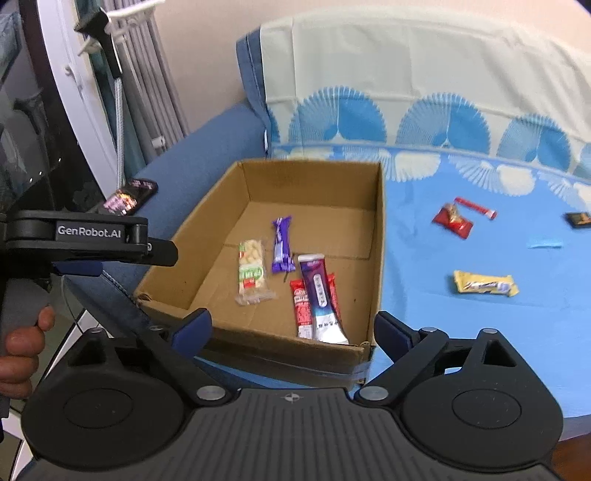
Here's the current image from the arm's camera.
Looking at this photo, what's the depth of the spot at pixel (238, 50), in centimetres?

64.2 cm.

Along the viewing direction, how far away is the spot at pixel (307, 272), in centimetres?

39.6 cm.

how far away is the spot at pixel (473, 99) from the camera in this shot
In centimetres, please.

52.5 cm.

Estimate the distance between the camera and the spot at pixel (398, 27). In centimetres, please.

49.1 cm.

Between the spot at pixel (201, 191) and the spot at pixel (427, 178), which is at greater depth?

The spot at pixel (427, 178).

